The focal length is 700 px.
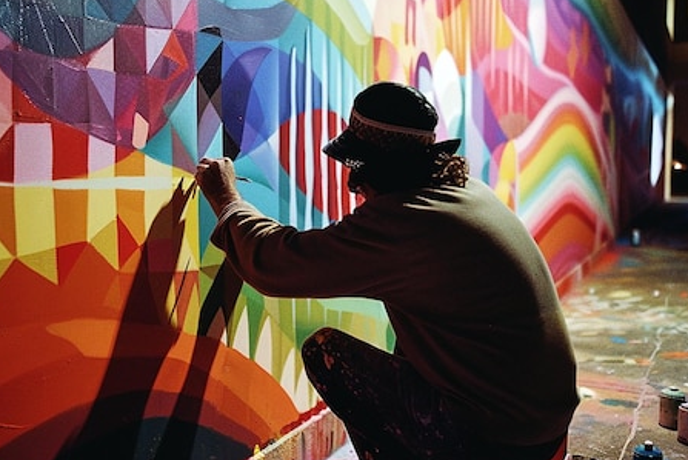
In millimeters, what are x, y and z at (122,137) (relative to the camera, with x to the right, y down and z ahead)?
(-647, -269, 2012)

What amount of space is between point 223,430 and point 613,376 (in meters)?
3.14

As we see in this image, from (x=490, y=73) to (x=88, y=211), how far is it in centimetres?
432

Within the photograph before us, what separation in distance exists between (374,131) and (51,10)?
3.25 feet

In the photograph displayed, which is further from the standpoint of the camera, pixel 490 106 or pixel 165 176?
pixel 490 106

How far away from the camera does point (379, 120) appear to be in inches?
86.6

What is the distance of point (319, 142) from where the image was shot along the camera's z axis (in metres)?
3.15

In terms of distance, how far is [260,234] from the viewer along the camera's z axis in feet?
6.96

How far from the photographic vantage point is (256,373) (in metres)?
2.71

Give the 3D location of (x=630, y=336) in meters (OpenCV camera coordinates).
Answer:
(2.31, 0.86, 5.91)

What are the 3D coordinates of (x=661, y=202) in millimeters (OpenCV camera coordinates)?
(10215, -906, 23573)

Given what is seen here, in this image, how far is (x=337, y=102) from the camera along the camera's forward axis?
3.27m

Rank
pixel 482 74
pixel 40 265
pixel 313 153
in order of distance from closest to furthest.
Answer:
pixel 40 265 < pixel 313 153 < pixel 482 74

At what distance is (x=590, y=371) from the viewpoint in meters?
4.87

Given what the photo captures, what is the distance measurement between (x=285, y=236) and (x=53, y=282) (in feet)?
2.21

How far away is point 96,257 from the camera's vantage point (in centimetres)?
194

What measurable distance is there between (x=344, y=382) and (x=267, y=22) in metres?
1.37

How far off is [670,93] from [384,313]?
26538mm

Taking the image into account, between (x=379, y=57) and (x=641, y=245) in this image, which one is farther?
(x=641, y=245)

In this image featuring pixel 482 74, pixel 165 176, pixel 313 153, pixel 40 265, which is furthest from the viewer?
pixel 482 74

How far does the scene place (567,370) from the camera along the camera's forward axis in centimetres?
226

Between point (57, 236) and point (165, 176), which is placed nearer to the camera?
point (57, 236)

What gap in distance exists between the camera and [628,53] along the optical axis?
1443 cm
